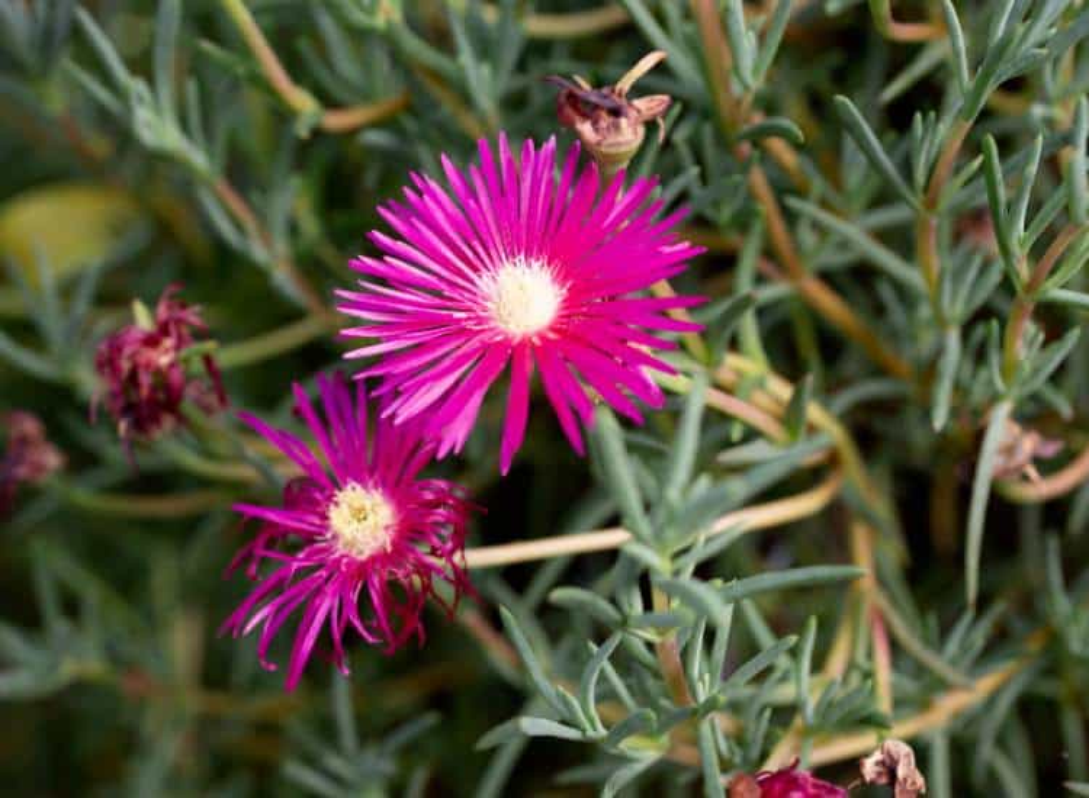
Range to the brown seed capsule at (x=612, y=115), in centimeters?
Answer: 23 centimeters
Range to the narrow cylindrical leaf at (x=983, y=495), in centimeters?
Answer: 25 centimeters
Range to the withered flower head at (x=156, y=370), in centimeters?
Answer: 27 centimeters
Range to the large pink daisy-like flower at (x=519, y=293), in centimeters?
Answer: 24 centimeters
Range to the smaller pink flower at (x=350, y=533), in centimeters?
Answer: 25 centimeters
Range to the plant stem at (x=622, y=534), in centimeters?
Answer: 24 centimeters
